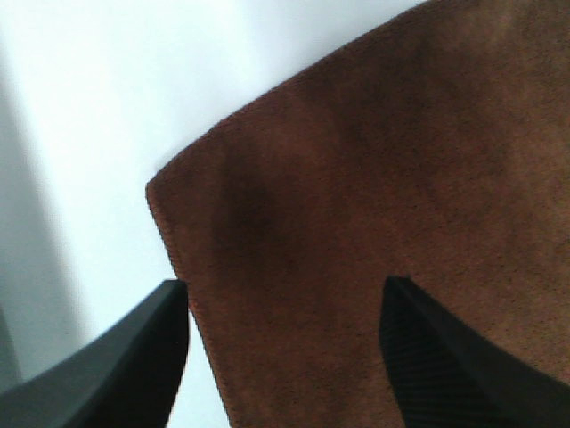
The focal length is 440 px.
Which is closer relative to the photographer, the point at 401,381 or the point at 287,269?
the point at 401,381

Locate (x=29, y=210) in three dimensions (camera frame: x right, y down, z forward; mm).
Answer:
(-121, 8, 211)

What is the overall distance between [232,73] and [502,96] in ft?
0.40

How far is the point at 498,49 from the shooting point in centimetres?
19.3

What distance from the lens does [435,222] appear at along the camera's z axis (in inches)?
7.79

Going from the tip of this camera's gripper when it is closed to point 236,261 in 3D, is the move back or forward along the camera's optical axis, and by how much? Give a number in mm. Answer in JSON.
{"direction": "forward", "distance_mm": 84}

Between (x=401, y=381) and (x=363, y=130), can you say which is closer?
(x=401, y=381)

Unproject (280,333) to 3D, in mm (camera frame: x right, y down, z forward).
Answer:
(-1, 64, 205)

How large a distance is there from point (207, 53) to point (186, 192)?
0.06 metres

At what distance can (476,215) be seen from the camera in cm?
19.6

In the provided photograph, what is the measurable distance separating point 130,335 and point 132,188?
131mm

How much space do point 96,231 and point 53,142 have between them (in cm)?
4.6

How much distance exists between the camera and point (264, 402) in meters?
0.21

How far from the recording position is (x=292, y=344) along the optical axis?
205 millimetres

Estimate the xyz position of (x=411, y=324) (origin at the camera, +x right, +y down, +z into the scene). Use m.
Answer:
(0.028, 0.029, 0.098)

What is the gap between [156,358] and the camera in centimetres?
9.4

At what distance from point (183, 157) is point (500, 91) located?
14.4 cm

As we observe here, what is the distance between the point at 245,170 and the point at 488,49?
119mm

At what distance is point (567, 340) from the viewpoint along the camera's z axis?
0.642ft

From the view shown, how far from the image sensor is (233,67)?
0.662 feet

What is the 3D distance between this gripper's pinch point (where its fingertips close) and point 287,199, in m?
0.09

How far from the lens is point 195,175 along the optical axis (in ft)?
0.67

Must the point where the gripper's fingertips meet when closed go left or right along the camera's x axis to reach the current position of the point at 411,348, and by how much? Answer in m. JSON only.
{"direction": "right", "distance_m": 0.029}

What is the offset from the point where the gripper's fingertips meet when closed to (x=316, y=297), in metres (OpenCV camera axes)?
(0.016, 0.016, 0.082)
